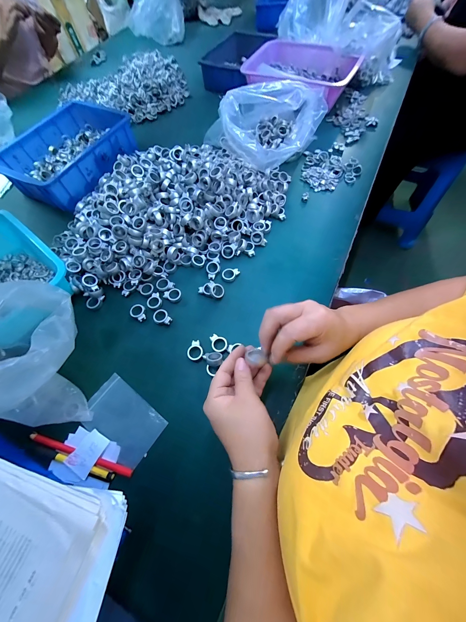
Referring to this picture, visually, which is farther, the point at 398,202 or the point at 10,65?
the point at 398,202

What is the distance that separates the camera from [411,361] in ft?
0.625

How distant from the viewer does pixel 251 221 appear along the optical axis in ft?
1.602

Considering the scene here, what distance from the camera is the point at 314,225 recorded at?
1.609 feet

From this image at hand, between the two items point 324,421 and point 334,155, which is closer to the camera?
point 324,421

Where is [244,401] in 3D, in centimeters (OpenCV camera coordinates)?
(1.2, 9.0, 22.8)

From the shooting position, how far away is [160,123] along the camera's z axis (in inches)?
28.53

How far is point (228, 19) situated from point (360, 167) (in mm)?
1094

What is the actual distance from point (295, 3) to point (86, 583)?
131.5 cm

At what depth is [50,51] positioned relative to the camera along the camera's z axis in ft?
2.888

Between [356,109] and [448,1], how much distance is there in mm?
485

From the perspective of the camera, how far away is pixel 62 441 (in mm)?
332

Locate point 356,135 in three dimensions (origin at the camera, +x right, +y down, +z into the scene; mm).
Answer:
(324, -457, 596)

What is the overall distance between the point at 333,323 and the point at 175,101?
0.903 m

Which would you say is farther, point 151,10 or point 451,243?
point 451,243

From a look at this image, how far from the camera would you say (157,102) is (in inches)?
28.56

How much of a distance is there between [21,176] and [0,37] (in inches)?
26.91

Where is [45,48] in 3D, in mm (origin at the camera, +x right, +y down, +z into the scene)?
(-711, -995, 866)

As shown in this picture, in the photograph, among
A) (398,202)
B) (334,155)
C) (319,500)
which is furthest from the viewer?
(398,202)

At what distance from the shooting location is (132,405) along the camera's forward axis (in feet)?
1.157

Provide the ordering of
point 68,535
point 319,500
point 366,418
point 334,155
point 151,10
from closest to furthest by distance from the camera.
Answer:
point 319,500
point 366,418
point 68,535
point 334,155
point 151,10

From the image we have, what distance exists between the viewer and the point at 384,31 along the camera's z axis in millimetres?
572

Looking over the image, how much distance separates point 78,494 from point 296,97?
0.770 metres
